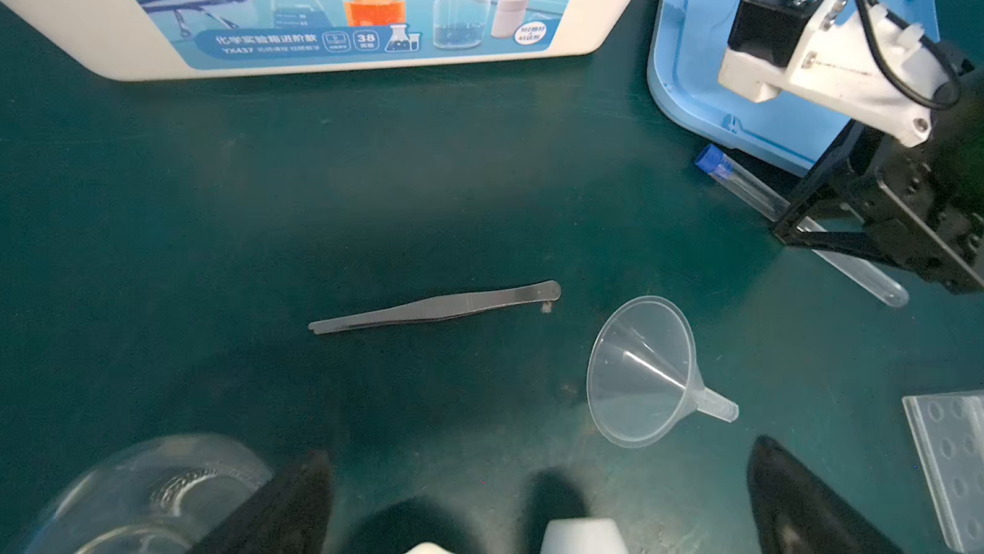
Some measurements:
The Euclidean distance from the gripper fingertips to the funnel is 13.7 centimeters.
